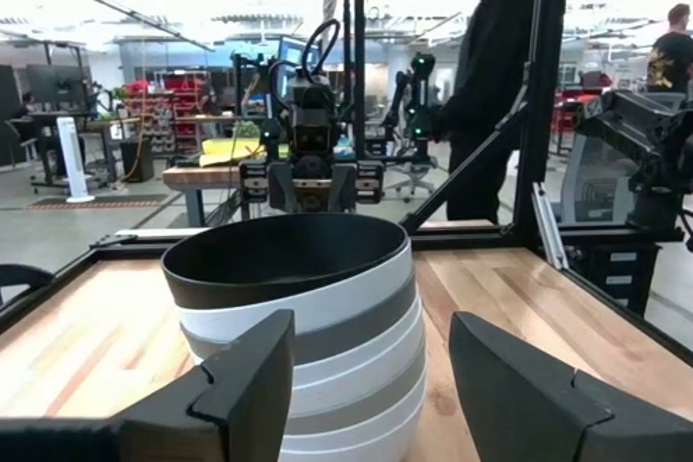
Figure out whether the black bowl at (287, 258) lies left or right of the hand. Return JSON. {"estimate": "left"}
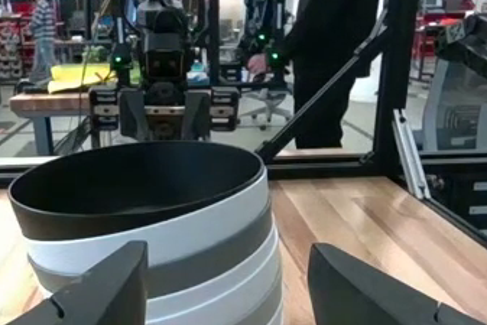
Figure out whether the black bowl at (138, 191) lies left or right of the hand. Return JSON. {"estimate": "left"}
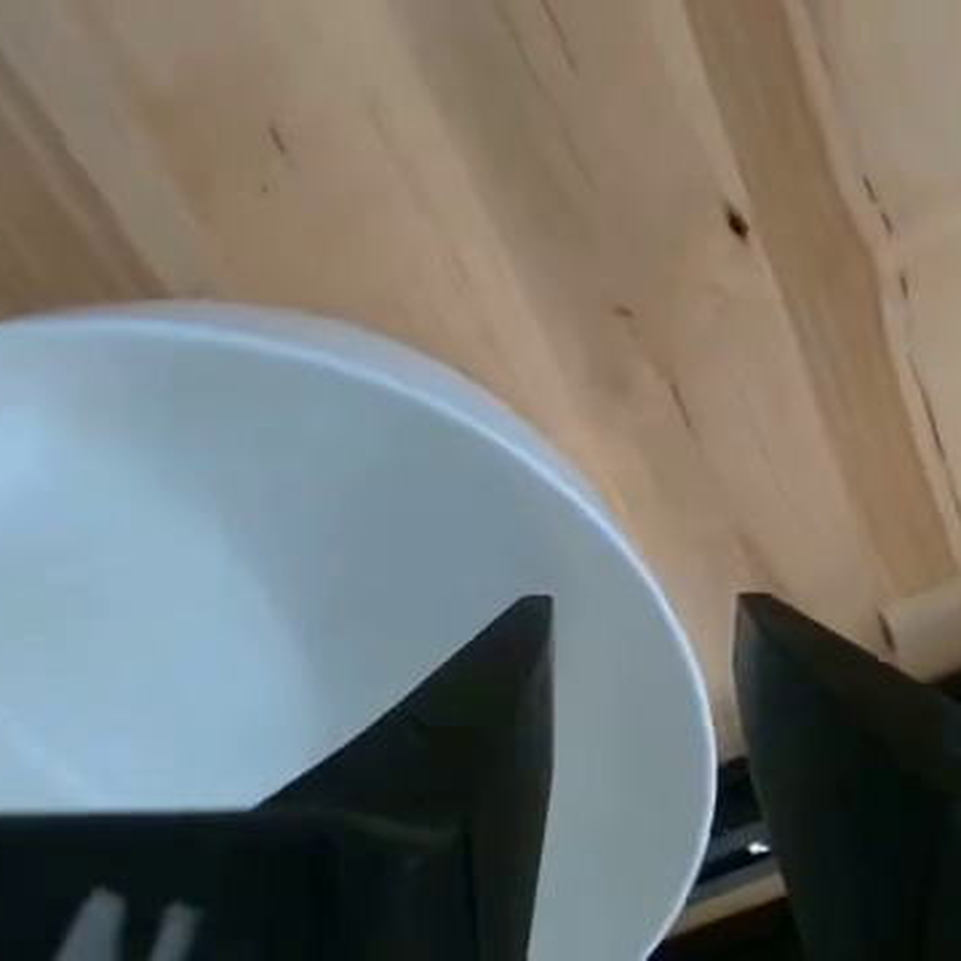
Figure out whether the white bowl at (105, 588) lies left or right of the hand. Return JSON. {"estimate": "left"}
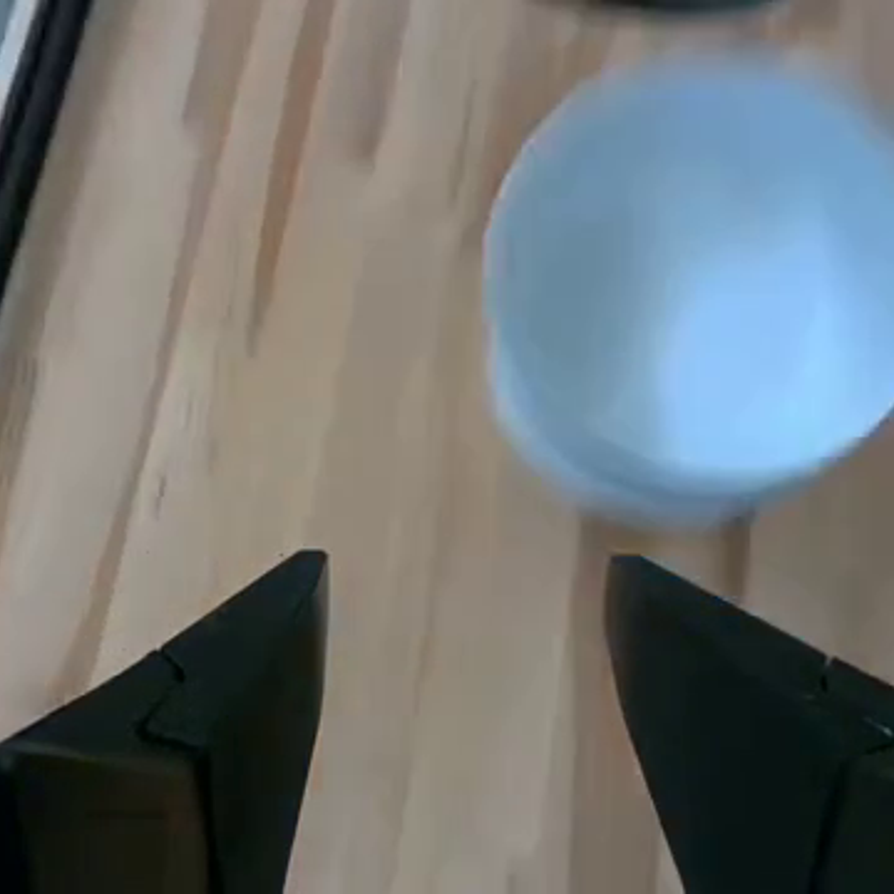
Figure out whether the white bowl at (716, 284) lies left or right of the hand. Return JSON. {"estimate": "right"}
